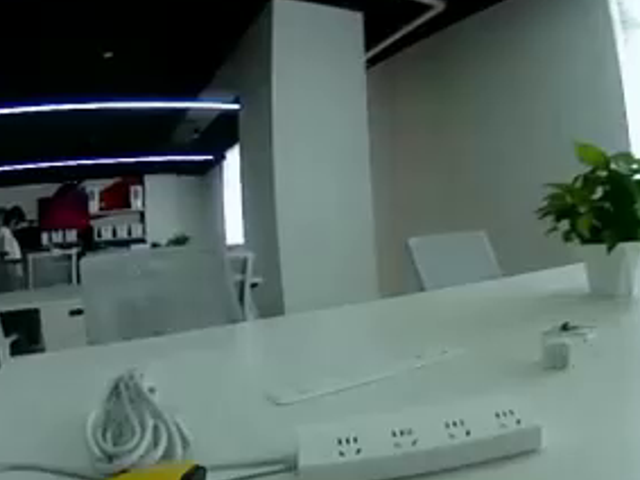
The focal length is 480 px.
Operator: Estimate depth: the power strip at (419, 444). Answer in metres. Answer in JSON.
Robot: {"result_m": 0.35}
Operator: Give me the direct distance from the power strip at (419, 444) to the point at (265, 39). Answer in metres. Answer in JSON.
Robot: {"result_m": 3.20}
Operator: Where along the depth axis is the point at (512, 78), counting from the camera, in metres? Answer in JSON.
Robot: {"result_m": 2.81}
Operator: How much more distant than the point at (448, 198) is the point at (80, 93), in metres? Answer in JSON.
Robot: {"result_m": 0.97}
Operator: The point at (265, 39) further away than the point at (555, 320)? Answer in JSON.
Robot: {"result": true}
